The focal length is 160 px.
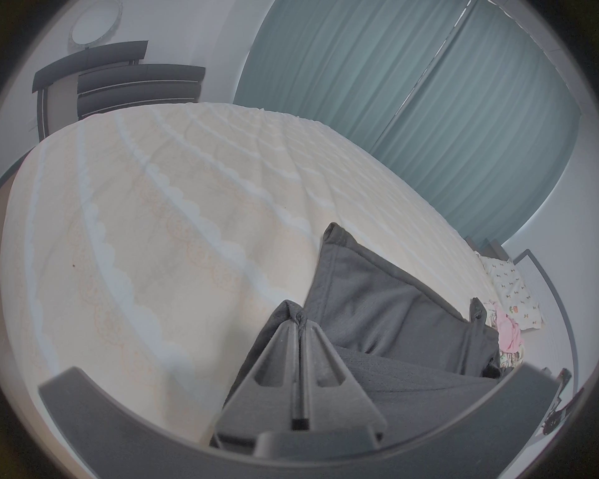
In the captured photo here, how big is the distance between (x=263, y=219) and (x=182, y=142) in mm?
196

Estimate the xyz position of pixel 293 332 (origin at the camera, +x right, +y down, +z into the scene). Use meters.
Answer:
(-0.003, 0.045, 0.072)

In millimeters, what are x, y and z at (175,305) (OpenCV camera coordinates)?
(-75, 40, 79)

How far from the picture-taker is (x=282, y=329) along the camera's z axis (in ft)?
0.25

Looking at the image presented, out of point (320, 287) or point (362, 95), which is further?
point (362, 95)

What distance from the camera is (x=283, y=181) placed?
216 mm

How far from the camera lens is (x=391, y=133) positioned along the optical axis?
1.09 metres

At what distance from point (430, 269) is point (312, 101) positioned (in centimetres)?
166.2

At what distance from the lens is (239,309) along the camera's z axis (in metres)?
0.10

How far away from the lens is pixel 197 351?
7.0 centimetres

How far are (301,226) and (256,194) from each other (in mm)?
62

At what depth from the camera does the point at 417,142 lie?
1.02m

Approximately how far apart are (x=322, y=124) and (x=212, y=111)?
2.932 ft

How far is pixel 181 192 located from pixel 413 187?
1612 mm

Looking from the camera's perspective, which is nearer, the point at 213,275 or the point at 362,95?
the point at 213,275

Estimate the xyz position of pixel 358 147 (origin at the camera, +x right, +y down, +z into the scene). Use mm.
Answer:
(385, -602, 943)

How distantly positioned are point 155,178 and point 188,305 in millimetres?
140

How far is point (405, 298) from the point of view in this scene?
0.16 meters

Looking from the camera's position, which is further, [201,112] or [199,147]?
[201,112]

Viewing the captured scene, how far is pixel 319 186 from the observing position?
252mm

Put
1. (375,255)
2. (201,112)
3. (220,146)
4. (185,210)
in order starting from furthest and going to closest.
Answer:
(201,112) → (220,146) → (375,255) → (185,210)

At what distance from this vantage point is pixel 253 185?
0.18 meters

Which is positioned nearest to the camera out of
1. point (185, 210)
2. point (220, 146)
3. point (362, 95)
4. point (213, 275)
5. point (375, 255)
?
point (213, 275)
